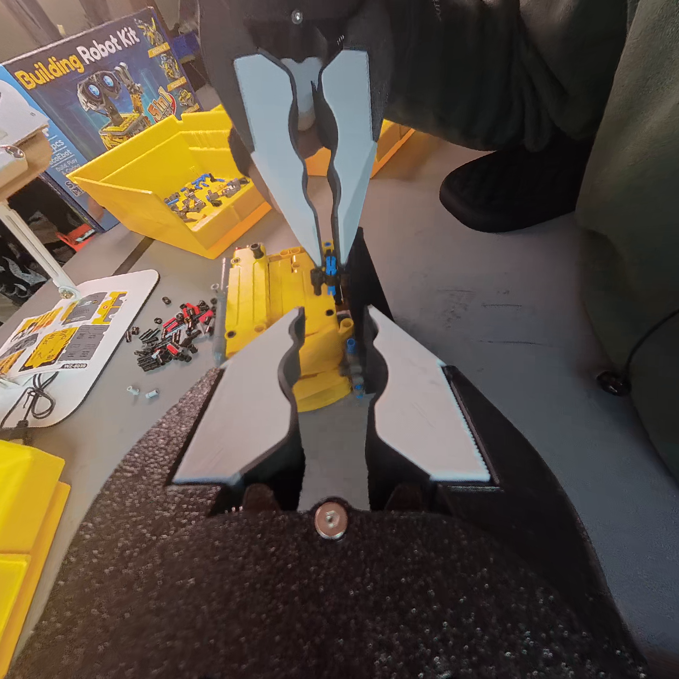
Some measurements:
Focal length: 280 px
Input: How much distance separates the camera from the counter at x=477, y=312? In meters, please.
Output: 0.239 meters
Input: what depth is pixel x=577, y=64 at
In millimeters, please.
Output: 226 millimeters
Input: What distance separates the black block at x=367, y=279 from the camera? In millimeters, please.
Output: 186 millimeters
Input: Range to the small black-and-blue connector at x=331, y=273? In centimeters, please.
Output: 15.5 centimeters
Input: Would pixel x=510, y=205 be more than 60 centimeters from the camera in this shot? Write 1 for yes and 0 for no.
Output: 0
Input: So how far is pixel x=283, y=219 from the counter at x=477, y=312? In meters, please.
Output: 0.298 meters
